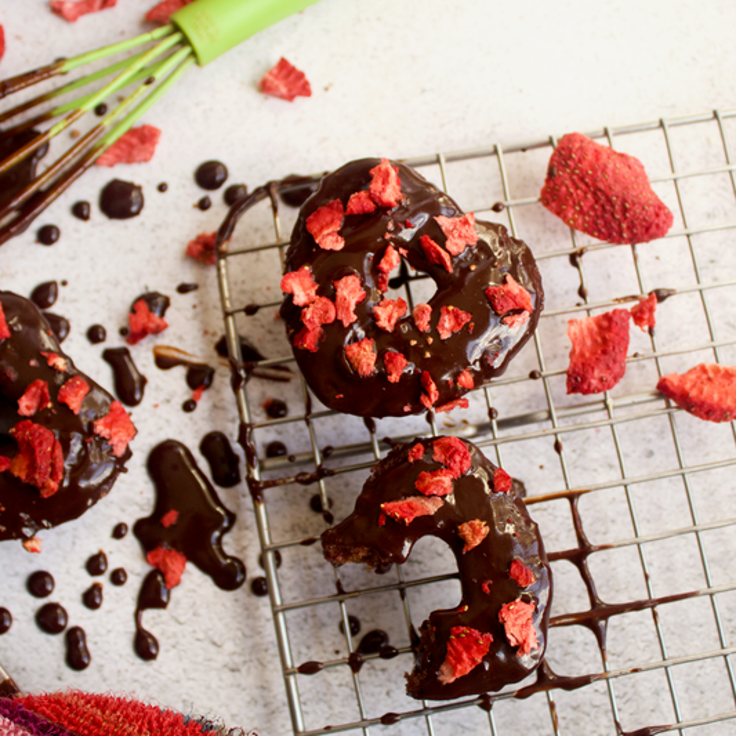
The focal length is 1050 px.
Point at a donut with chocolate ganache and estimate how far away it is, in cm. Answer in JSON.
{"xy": [479, 553], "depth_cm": 28.7}
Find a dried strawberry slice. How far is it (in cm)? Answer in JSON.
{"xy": [463, 652], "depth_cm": 28.3}
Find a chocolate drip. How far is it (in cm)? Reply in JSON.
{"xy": [191, 517], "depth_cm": 32.8}
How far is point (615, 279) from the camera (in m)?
0.34
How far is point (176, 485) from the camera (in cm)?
32.8
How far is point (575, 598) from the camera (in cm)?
32.6
